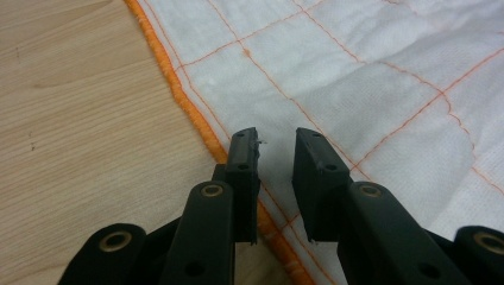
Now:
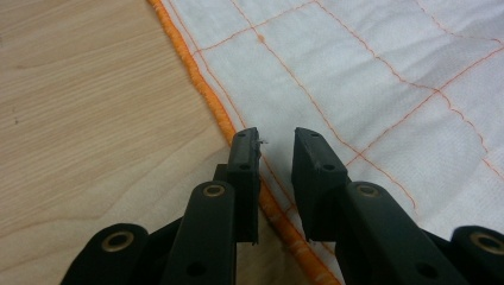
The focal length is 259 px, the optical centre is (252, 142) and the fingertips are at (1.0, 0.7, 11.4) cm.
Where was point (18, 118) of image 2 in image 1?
[35, 143]
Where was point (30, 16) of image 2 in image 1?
[49, 29]
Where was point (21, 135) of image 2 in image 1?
[38, 164]
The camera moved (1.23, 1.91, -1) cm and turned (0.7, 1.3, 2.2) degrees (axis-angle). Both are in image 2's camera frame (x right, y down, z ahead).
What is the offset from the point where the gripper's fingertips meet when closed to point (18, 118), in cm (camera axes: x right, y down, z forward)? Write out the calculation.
In image 1: (35, 143)
Lens distortion: small
With the camera's turn undone = (35, 143) rotated by (-0.7, -1.3, -2.2) degrees = (25, 155)
Disparity in y = 155 - 118 = 37 px
Pixels from centre = 155 - 142 = 13 px
Depth = (focal length × move down - pixels from centre × move ahead) / disparity = (259 × 1.91 - 13 × (-1)) / 37 = (494.69 - (-13)) / 37 = 507.69 / 37 = 13.7 cm
Right of the camera = (x - centre x) × depth / focal length = (18 - 252) × 13.7 / 259 = -12.4 cm
Down from the camera = (y - centre y) × depth / focal length = (118 - 142) × 13.7 / 259 = -1.3 cm
From the fingertips = (right, down, depth) - fingertips = (-12.4, -1.3, 13.7) - (1.0, 0.7, 11.4) = (-13.4, -2.0, 2.3) cm
Between the fingers? no
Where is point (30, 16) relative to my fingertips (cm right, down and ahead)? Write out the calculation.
In image 1: (49, 29)
Lens distortion: small
With the camera's turn undone = (49, 29) rotated by (-0.7, -1.3, -2.2) degrees = (36, 39)
Disparity in y = 39 - 16 = 23 px
Pixels from centre = 39 - 142 = -103 px
Depth = (focal length × move down - pixels from centre × move ahead) / disparity = (259 × 1.91 - (-103) × (-1)) / 23 = (494.69 - 103) / 23 = 391.69 / 23 = 17.0 cm
Right of the camera ≈ -14.7 cm
Down from the camera ≈ -8.4 cm
From the fingertips = (right, down, depth) - fingertips = (-14.7, -8.4, 17.0) - (1.0, 0.7, 11.4) = (-15.7, -9.1, 5.6) cm
Between the fingers? no
